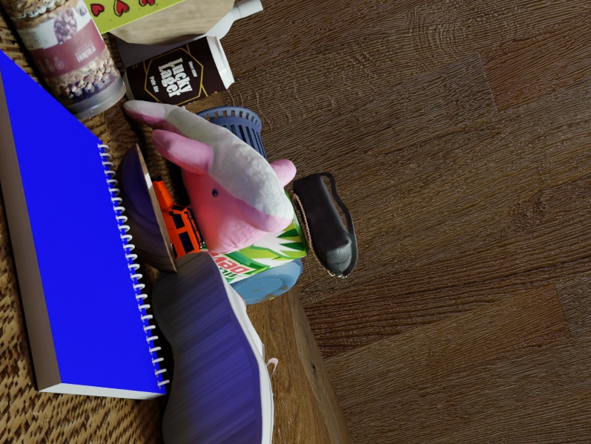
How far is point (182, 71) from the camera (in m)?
0.82
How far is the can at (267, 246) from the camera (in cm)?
79.8
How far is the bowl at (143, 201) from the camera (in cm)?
59.3
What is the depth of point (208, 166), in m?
0.69
